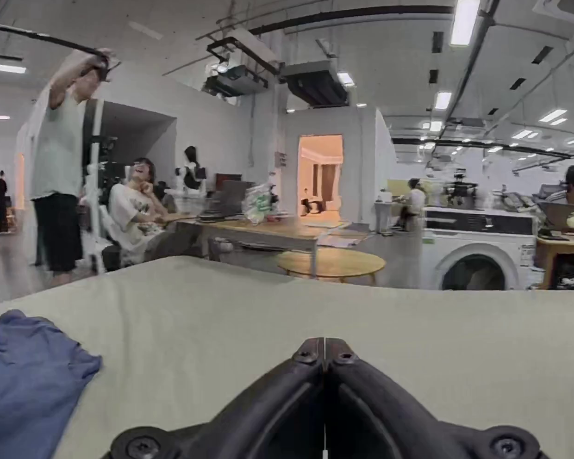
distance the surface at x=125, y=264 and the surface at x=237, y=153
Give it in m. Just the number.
4.81
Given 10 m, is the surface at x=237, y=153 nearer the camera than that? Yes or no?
yes
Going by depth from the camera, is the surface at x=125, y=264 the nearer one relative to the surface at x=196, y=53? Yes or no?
yes
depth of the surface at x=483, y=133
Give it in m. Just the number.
6.06
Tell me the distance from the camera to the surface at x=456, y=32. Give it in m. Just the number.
2.53
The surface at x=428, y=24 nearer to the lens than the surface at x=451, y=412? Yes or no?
no
